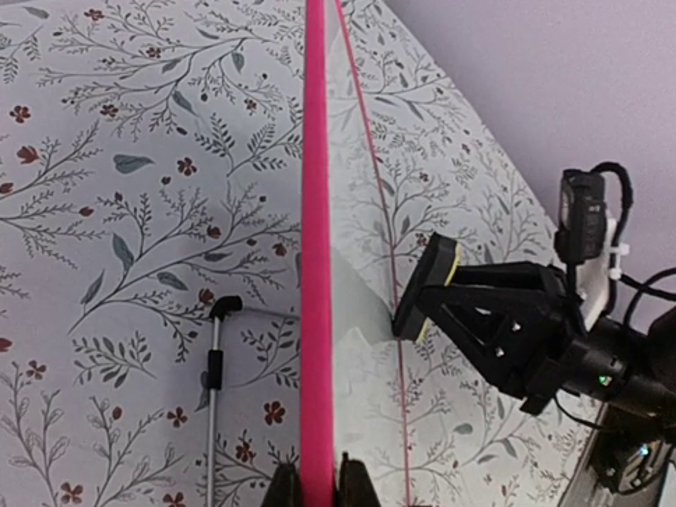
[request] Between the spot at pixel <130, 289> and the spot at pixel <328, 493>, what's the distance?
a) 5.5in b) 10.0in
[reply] b
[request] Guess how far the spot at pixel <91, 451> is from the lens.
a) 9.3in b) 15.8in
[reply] a
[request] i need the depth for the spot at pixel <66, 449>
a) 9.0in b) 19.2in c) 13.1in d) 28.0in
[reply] a
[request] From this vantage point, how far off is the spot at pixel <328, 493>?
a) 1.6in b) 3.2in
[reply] b
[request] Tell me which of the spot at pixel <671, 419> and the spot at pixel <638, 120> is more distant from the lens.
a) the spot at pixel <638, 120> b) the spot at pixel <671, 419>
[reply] a
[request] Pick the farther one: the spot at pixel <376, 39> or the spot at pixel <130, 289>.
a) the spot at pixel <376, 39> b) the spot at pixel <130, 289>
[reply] a
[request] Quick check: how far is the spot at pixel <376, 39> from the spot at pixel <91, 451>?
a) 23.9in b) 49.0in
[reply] a
